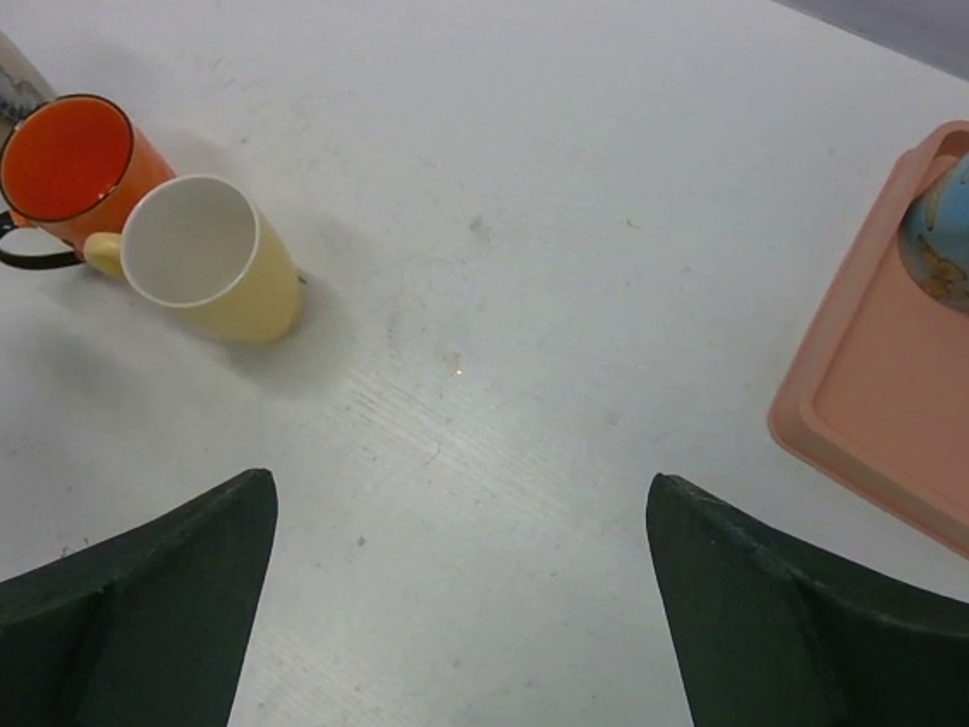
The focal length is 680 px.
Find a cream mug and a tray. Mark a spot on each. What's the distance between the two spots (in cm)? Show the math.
Cream mug: pixel (196, 250), depth: about 41.9 cm
Tray: pixel (902, 394), depth: about 39.6 cm
Difference in the image plane: about 43.5 cm
Depth difference = 41.9 - 39.6 = 2.3 cm
Straight-line distance = sqrt(difference in the image plane^2 + depth difference^2) = sqrt(43.5^2 + 2.3^2) = 43.6 cm
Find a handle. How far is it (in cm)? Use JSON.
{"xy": [2, 224], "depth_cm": 41.5}
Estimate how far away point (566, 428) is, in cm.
42.6
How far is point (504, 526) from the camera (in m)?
0.416
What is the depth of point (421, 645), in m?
0.404
